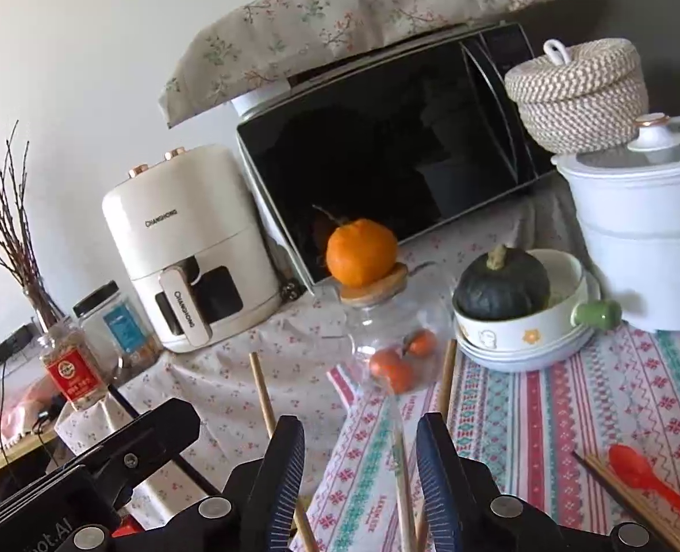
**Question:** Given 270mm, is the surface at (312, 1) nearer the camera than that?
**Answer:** No

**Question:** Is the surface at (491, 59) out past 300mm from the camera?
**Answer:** Yes

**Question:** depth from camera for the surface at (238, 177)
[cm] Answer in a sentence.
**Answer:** The camera is separated from the surface at (238, 177) by 67.0cm.

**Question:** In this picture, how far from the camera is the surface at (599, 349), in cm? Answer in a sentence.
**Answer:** Seen from the camera, the surface at (599, 349) lies at a depth of 38.5cm.

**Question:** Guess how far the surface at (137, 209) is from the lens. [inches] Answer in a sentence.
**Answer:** The surface at (137, 209) is at a depth of 23.2in.

